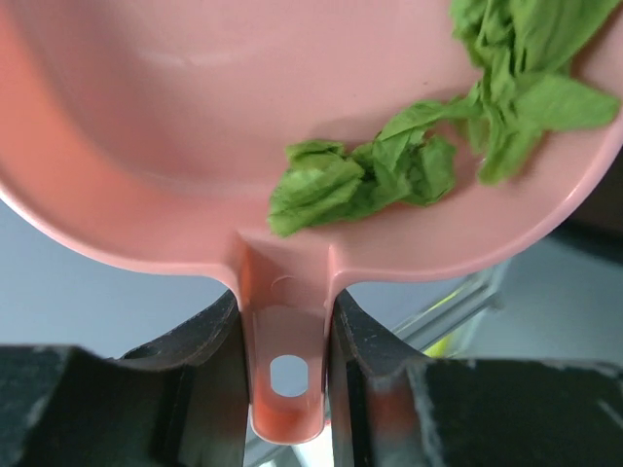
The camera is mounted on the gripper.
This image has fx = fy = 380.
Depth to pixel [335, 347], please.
0.093 m
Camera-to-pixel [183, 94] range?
0.113 m
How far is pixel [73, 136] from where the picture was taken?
0.110 m
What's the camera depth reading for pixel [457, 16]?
0.096 m
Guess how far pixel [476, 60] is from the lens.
0.099 m
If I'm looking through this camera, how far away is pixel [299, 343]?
0.120 m
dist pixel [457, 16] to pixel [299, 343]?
0.102 m
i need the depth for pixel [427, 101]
0.108 m
